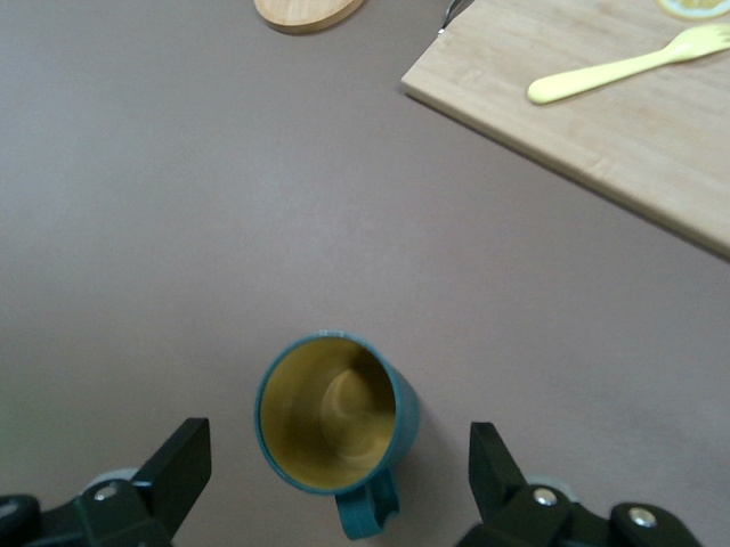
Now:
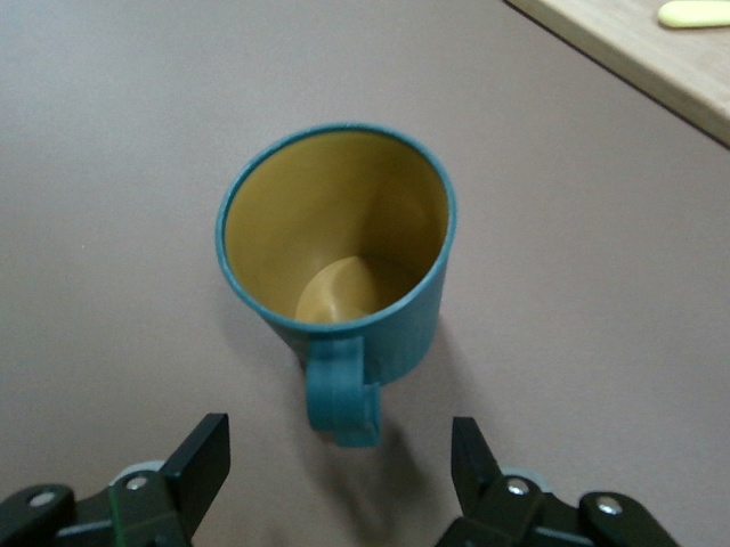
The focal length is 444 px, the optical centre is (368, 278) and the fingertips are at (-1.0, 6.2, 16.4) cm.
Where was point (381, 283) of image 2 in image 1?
[372, 382]
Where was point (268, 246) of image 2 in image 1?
[289, 412]
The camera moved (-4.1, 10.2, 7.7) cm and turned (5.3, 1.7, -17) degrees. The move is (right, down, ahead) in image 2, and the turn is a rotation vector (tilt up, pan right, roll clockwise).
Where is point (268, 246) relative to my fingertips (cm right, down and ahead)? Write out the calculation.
Same point in image 1: (289, 412)
Lens distortion: small
With the camera's turn undone = (289, 412) rotated by (-5.3, -1.7, 17) degrees = (230, 426)
Parallax in y = 426 - 246 = 180 px
Pixels from centre = 426 - 278 = 148 px
Depth = (focal length × move down - pixels from centre × move ahead) / parallax = (444 × 10.2 - 148 × 7.7) / 180 = (4528.8 - 1139.6) / 180 = 3389.2 / 180 = 18.8 cm
Right of the camera = (x - centre x) × depth / focal length = (268 - 368) × 18.8 / 444 = -4.2 cm
Down from the camera = (y - centre y) × depth / focal length = (246 - 278) × 18.8 / 444 = -1.4 cm
Offset = (right, down, depth) - fingertips = (-4.2, -1.4, 18.8) - (-1.0, 6.2, 16.4) = (-3.2, -7.6, 2.4) cm
Would closing now pinch that exact spot? no
